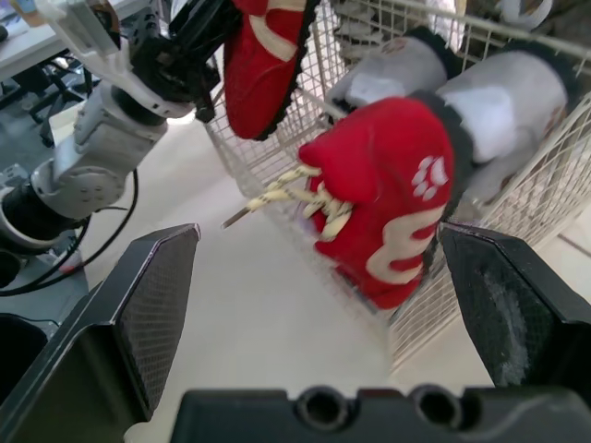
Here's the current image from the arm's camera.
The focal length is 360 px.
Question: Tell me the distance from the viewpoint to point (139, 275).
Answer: Roughly 68 mm

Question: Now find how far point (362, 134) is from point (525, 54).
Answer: Roughly 90 mm

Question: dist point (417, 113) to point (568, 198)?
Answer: Roughly 188 mm

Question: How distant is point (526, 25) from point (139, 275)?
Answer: Roughly 202 mm

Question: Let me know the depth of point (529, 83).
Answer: Roughly 156 mm

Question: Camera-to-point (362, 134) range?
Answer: Roughly 149 mm

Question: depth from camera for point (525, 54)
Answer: Roughly 163 mm

